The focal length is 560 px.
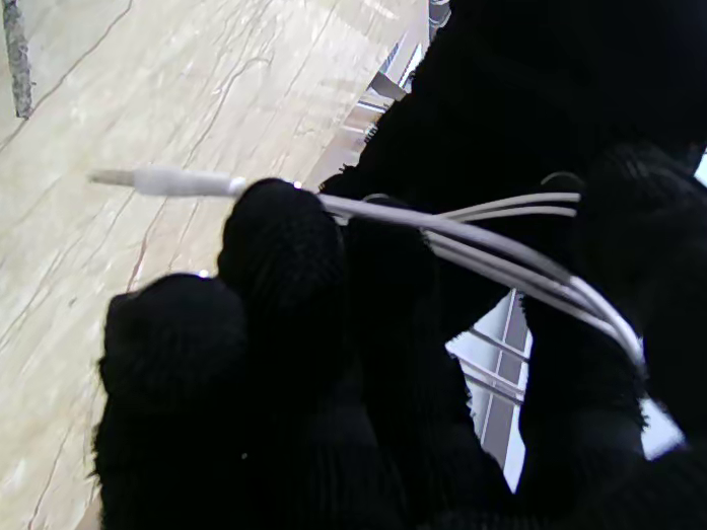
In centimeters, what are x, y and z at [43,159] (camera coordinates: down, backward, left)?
(-4.6, -25.7, 13.1)

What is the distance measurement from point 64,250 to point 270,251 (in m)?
0.243

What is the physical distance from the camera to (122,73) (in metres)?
0.281

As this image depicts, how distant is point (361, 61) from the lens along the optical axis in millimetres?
689

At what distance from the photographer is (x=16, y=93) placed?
0.750ft

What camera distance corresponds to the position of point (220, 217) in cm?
46.5

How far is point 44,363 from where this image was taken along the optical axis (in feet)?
1.041

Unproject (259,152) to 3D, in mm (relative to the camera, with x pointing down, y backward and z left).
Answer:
(-97, -488, 78)

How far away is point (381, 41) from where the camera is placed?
75.2cm

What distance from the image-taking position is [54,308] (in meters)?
0.307

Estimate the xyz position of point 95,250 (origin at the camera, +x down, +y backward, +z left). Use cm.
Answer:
(-0.9, -32.1, 13.5)

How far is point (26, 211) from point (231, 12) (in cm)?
17.5

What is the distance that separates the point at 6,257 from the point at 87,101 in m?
0.076

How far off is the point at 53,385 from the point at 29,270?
0.279 ft

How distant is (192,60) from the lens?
13.10 inches

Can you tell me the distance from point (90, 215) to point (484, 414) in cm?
42.4

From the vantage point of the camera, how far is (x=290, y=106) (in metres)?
0.514
